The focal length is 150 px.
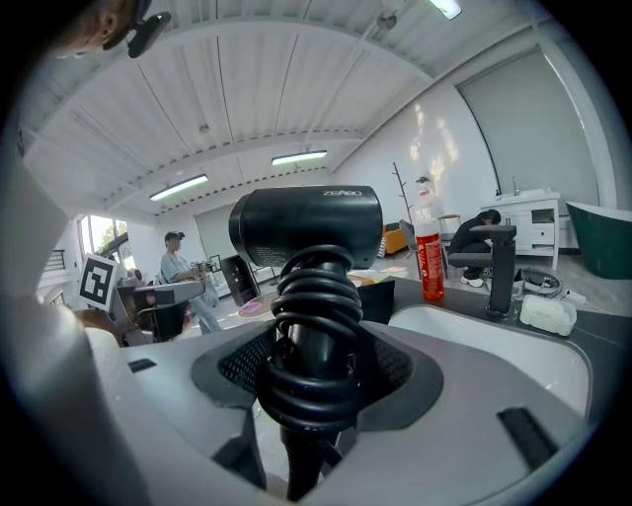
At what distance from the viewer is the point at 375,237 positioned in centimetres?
10.5

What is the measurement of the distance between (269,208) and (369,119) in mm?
3672

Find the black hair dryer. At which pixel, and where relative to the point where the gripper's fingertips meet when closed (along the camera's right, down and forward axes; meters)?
(305, 224), offset (0.000, -0.071, -0.002)

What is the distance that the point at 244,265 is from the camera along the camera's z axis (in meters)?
2.95

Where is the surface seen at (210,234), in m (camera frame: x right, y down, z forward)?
(-3.035, -0.429, 3.798)

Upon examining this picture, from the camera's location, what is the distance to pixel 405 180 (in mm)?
2524

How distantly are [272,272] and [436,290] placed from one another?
4.21 m

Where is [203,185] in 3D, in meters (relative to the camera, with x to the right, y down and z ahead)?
(-2.724, -1.568, 2.976)

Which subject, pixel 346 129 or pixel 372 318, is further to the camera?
pixel 346 129

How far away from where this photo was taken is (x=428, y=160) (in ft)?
6.48

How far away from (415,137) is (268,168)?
336.8 cm

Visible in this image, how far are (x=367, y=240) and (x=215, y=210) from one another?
4.86m

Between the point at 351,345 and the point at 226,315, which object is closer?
the point at 351,345

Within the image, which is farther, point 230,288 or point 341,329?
point 230,288

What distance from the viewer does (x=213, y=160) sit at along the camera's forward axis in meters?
2.02

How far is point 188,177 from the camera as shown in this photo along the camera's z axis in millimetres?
2369

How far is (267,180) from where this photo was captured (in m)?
4.18

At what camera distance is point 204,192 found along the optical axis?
3.32 meters
